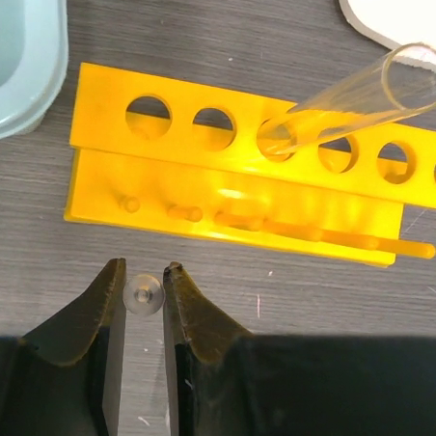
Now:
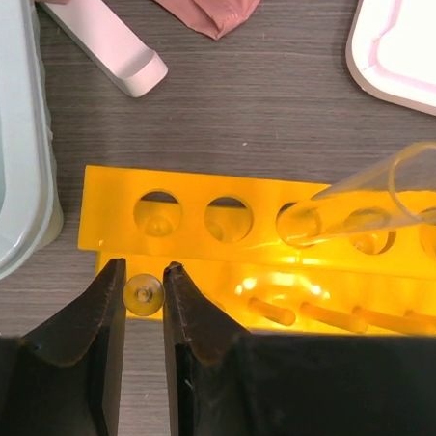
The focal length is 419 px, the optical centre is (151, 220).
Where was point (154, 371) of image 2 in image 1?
hidden
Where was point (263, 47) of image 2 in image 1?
out of view
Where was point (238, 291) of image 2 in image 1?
[212, 202]
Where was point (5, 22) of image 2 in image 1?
out of view
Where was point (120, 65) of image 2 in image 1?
out of view
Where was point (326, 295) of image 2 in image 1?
[286, 211]
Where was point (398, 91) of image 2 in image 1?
[379, 28]
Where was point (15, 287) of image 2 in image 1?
out of view
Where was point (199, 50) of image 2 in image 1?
out of view
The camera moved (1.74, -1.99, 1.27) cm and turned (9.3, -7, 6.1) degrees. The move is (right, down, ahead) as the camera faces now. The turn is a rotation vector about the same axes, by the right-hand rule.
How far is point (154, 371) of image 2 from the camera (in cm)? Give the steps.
Match in image 1: hidden, so can't triangulate
Depth by eye ≈ 26.5 cm
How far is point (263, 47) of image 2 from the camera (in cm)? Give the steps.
Match in image 1: out of view, so can't triangulate
Depth by eye ≈ 29.1 cm
